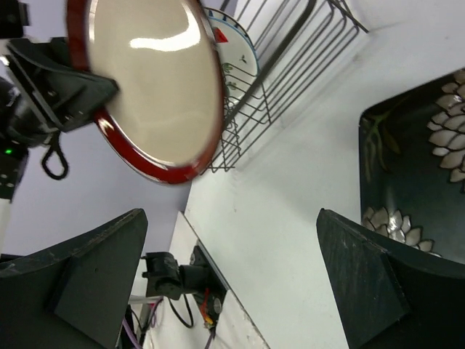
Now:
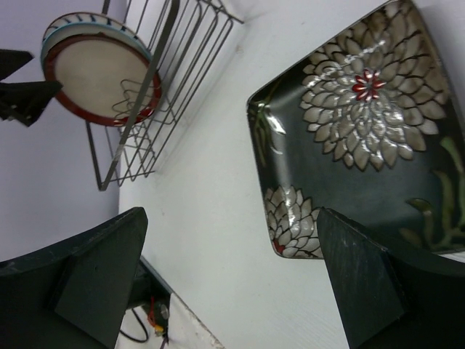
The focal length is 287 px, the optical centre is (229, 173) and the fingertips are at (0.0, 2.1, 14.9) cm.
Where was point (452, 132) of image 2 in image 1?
out of view
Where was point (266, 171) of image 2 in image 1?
[370, 188]
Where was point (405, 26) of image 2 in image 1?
out of view
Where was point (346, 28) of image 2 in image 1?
out of view
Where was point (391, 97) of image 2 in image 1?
out of view
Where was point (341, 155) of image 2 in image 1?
out of view
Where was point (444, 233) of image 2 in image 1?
out of view
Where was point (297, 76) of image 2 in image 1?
[431, 94]
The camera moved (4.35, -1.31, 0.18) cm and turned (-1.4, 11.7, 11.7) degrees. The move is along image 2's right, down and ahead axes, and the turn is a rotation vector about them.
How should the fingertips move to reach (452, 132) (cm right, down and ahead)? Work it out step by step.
Same point in image 1: out of view, so can't triangulate
Depth ≈ 19.0 cm
Right of the camera = (x - centre x) * depth / focal length = (452 - 229) * 19.0 / 287 = 14.8 cm
Down from the camera = (y - centre y) * depth / focal length = (132 - 173) * 19.0 / 287 = -2.7 cm
Offset = (right, down, depth) - fingertips = (14.8, -2.7, 19.0) - (0.0, 2.1, 14.9) = (14.8, -4.8, 4.1) cm
Between the fingers? no
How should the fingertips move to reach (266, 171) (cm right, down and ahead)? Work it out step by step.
Same point in image 1: (370, 188)
Lens distortion: small
Corrected for the turn = (370, 188) rotated by (1.4, -11.7, -11.7) degrees = (303, 159)
Parallax in x = 303 - 266 = 37 px
Pixels from centre = 303 - 229 = 74 px
Depth = (focal length * move right - pixels from centre * move ahead) / parallax = (287 * 4.35 - 74 * 0.18) / 37 = (1248.45 - 13.32) / 37 = 1235.13 / 37 = 33.4 cm
Right of the camera = (x - centre x) * depth / focal length = (266 - 229) * 33.4 / 287 = 4.3 cm
Down from the camera = (y - centre y) * depth / focal length = (171 - 173) * 33.4 / 287 = -0.2 cm
Offset = (right, down, depth) - fingertips = (4.3, -0.2, 33.4) - (0.0, 2.1, 14.9) = (4.3, -2.3, 18.5) cm
Between the fingers? no
